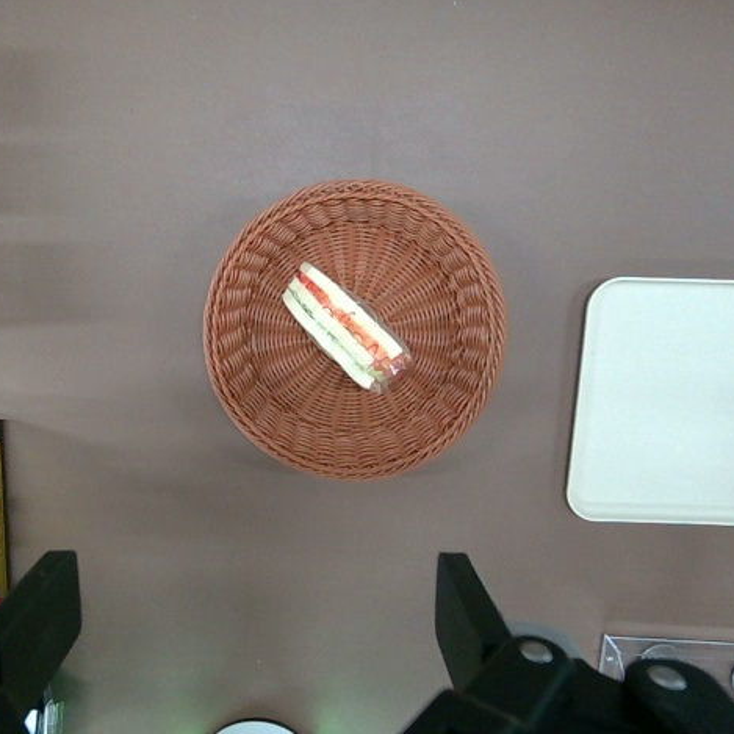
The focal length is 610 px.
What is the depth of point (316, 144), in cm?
61.2
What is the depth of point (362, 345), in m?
0.534
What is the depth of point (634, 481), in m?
0.661
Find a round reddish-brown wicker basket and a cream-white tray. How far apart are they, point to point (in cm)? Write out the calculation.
Round reddish-brown wicker basket: at (257, 390), depth ~ 64.2 cm
Cream-white tray: at (695, 402), depth ~ 64.2 cm
Offset in the image plane ~ 46.7 cm
Depth offset = 64.2 - 64.2 = 0.0 cm
Distance = sqrt(offset in the image plane**2 + depth offset**2) = sqrt(46.7**2 + 0.0**2) = 46.7 cm
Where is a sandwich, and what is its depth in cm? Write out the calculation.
Location: (343, 326)
Opposite edges: (320, 348), (361, 307)
Apparent span = sqrt((361 - 320)**2 + (348 - 307)**2) = 58 px
Real span ~ 5.3 cm
Distance = focal length * real span / apparent span = 610 * 5.3 / 58 = 55.7 cm
